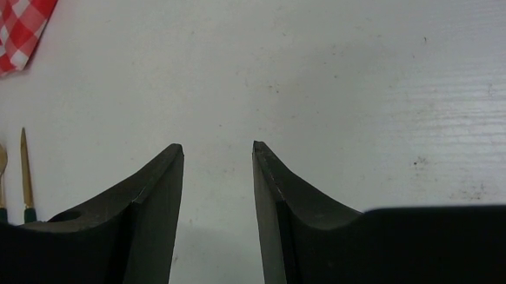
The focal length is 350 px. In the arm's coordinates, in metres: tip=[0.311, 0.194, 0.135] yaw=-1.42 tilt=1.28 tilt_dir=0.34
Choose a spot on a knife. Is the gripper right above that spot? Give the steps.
Knife: at (28, 188)
Going straight down, the gripper lands at: (309, 179)
Gap right in the picture ~ -0.353 m
Gap up in the picture ~ 0.016 m (measured parallel to the ground, though from here the point appears below the landing spot)
Picture right, in the arm's axes = (cos(yaw), sin(yaw)) = (cos(-1.42), sin(-1.42)) = (0.150, -0.989)
Picture up, in the arm's axes = (-sin(yaw), cos(yaw)) = (0.989, 0.150)
Move = gap right * picture right + gap up * picture up = -0.353 * (0.150, -0.989) + 0.016 * (0.989, 0.150) = (-0.037, 0.352) m
Goal = tip + move = (0.311, 0.194) + (-0.037, 0.352) = (0.274, 0.546) m
Distance to move = sqrt((-0.037)**2 + 0.352**2) = 0.354 m
Lined up (within 0.02 m)? 0.354 >= 0.02, so no
